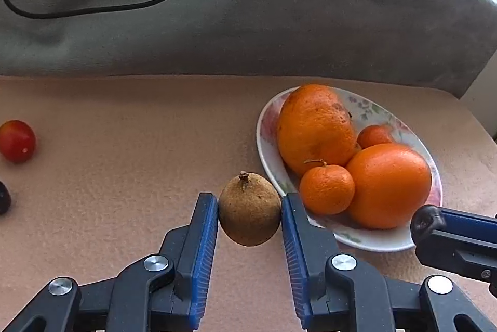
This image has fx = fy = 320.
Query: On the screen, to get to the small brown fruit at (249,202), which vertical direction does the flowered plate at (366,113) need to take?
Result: down
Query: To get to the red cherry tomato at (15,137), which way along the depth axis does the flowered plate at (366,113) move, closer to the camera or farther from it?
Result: closer
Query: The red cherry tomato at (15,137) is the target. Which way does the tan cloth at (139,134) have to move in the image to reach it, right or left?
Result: left
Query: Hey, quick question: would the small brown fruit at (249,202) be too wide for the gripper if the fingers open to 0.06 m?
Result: no
